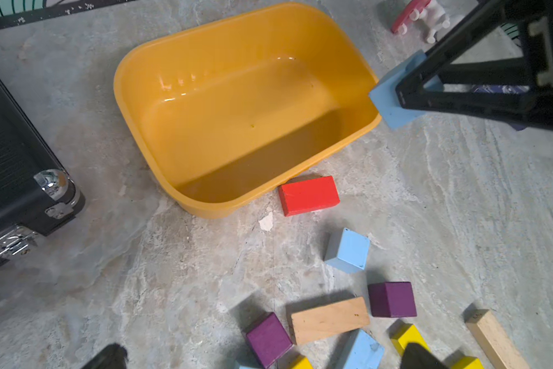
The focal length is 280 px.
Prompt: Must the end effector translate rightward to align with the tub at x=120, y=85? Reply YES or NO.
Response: NO.

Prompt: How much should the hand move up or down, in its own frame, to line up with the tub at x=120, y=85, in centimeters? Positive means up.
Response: 6.0

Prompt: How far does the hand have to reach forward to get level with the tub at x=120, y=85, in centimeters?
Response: 18.7

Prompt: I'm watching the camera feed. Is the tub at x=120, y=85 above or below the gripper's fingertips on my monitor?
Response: Above.

